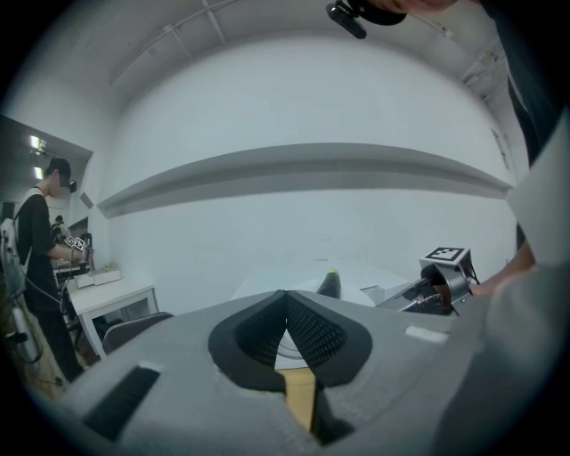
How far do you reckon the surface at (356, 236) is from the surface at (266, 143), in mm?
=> ~616 millimeters
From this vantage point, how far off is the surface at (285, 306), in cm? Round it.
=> 10 centimeters from the camera.
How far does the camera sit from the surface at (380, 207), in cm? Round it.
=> Maybe 65 centimeters.
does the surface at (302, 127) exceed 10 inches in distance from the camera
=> yep
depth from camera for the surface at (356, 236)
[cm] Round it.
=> Approximately 64 centimeters.
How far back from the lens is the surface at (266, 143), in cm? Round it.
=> 52 centimeters from the camera.
